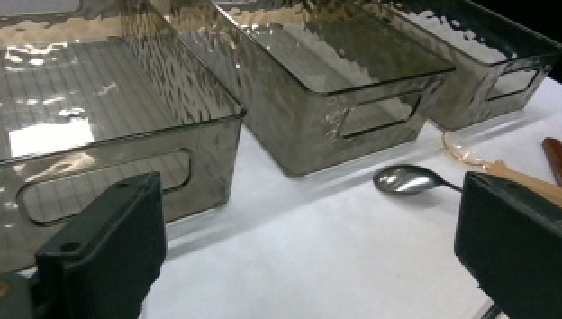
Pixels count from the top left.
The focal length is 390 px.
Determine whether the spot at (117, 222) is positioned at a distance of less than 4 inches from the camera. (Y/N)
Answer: Y
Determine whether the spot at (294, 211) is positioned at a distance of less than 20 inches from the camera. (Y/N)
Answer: Y
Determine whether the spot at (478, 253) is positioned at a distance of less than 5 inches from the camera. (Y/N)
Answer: Y
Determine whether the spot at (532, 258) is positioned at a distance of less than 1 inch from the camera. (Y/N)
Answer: N
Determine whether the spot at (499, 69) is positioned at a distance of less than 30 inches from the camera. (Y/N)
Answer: Y
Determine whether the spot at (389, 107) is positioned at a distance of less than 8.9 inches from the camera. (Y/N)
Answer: N
